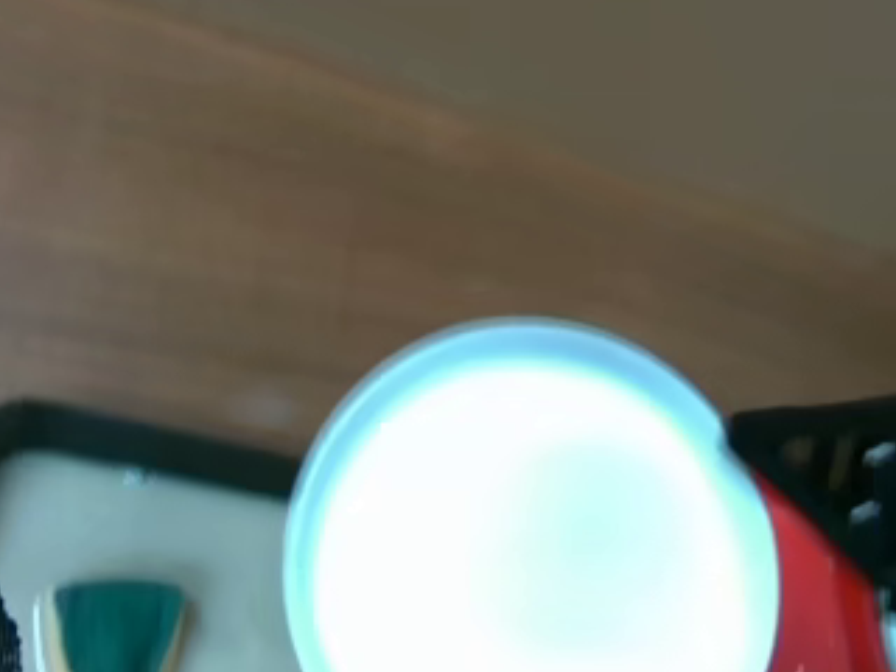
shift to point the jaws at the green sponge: left 13.9cm, then down 19.9cm
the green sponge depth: 35.1cm
